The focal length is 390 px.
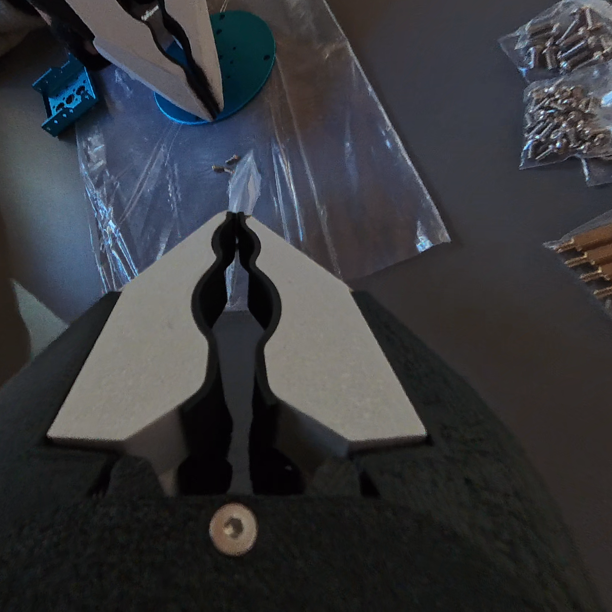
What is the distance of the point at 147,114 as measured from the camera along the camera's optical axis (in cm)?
22.1

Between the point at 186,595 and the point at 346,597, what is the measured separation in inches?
0.71

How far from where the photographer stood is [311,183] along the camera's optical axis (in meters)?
0.191

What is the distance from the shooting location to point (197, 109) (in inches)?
7.17

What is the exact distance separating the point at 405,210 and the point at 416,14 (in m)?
0.107

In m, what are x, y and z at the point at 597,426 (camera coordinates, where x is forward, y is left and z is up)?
(0.157, -0.095, -0.038)

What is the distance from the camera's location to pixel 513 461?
0.071m

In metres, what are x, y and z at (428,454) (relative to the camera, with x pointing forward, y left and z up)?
(0.069, -0.018, -0.022)

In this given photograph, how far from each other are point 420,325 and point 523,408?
0.043 metres

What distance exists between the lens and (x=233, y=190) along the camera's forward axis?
19.9 centimetres

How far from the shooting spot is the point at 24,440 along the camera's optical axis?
60mm

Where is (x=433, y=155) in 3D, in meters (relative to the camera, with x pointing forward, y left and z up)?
(0.182, -0.056, 0.070)

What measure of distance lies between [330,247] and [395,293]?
35mm

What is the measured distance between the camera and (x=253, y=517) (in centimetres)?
5.5

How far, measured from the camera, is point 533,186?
172mm

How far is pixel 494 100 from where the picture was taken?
180mm
